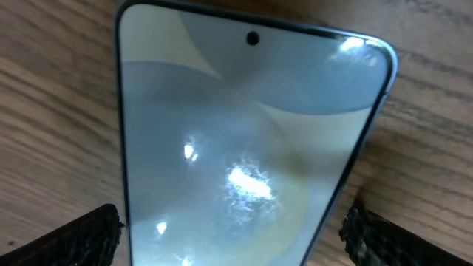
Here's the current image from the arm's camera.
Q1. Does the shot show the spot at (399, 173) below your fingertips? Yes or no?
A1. no

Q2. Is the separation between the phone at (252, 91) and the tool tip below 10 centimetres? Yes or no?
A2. yes

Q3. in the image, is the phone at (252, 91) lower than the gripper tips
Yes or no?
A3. no

